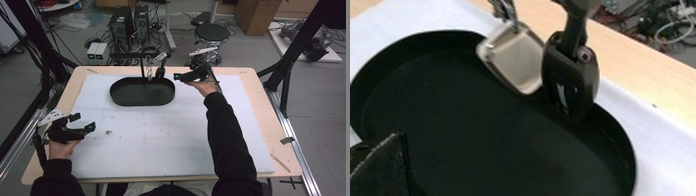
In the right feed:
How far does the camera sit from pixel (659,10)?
140.4 centimetres
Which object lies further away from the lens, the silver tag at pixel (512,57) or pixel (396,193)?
the silver tag at pixel (512,57)
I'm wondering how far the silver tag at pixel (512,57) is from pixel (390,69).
20.4 centimetres
